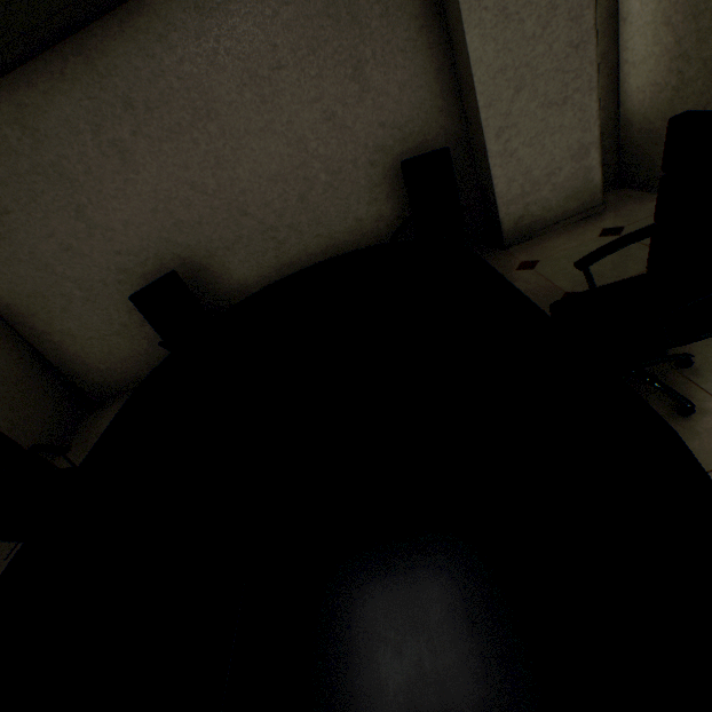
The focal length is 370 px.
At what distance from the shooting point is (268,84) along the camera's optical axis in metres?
3.24

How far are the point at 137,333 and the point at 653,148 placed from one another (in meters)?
5.64

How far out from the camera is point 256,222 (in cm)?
384

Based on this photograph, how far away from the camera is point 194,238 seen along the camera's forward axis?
3.89 meters

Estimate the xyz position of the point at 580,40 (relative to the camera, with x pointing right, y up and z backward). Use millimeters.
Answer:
(1784, 2499, -2896)

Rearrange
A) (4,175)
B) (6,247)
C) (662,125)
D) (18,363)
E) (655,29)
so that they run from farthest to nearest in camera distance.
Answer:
(18,363)
(6,247)
(4,175)
(662,125)
(655,29)

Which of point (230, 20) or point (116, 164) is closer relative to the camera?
point (230, 20)

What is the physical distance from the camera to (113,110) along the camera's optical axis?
3.27m

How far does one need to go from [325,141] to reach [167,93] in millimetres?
1406

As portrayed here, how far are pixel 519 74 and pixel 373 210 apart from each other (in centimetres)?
162

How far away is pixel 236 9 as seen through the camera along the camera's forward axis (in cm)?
297

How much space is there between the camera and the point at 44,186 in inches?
140

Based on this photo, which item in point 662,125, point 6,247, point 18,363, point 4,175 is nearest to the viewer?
point 662,125

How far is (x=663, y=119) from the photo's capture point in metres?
3.07

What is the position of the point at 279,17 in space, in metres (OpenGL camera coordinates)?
(-0.62, 2.77, -3.01)

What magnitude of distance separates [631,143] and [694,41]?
3.12 ft

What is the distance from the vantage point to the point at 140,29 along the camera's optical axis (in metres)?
3.00

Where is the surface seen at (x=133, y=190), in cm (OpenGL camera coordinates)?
(-217, 162, -361)

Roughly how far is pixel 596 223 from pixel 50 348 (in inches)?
242

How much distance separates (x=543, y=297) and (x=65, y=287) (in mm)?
4832

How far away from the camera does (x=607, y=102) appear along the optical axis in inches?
137

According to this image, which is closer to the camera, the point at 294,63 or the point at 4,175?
the point at 294,63
